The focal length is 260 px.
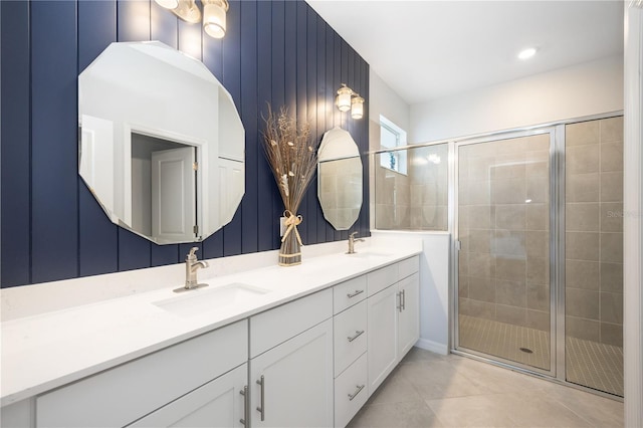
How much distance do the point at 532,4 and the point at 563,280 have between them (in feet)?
6.78

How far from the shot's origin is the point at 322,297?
1193mm

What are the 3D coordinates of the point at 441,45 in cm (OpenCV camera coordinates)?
(110, -154, 240)

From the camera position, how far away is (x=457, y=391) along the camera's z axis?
5.87ft

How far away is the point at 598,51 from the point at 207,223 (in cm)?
369

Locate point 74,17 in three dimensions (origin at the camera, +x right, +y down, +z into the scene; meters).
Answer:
(-0.87, -0.69, 0.93)

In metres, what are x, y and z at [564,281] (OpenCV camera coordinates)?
(1.86, 0.52, 2.01)

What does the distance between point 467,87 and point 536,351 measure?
9.37 ft

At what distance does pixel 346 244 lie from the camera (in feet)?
7.67

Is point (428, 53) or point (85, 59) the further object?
point (428, 53)

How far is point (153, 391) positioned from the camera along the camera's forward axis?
657mm

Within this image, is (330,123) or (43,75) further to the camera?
(330,123)

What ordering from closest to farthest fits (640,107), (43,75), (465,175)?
1. (43,75)
2. (640,107)
3. (465,175)

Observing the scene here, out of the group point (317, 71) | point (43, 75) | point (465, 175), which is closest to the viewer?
point (43, 75)

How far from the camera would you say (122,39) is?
1.04 metres

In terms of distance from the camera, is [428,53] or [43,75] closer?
[43,75]

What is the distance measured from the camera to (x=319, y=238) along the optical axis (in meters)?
2.07

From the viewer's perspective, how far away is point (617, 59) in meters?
2.47

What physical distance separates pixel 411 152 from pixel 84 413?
9.49 ft

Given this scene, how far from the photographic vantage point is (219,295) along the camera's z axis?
3.87 feet

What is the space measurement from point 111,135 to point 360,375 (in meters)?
1.65

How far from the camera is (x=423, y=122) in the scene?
142 inches

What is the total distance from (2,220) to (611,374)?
3385 mm
